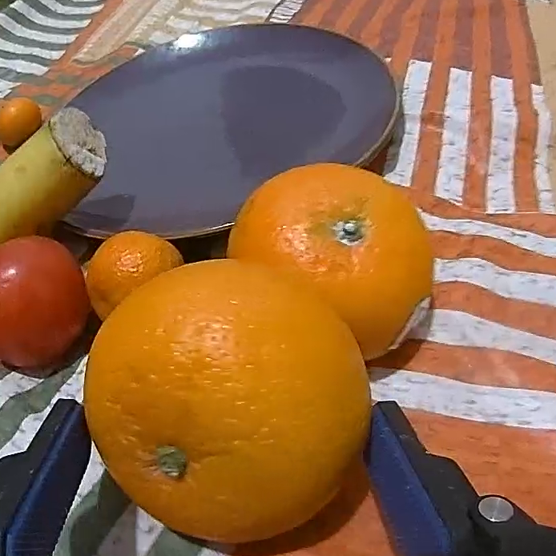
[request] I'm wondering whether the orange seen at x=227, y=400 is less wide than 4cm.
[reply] No
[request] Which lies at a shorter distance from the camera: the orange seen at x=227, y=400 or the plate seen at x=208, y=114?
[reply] The orange
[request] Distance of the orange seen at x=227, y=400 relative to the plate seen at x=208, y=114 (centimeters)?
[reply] 19.9cm
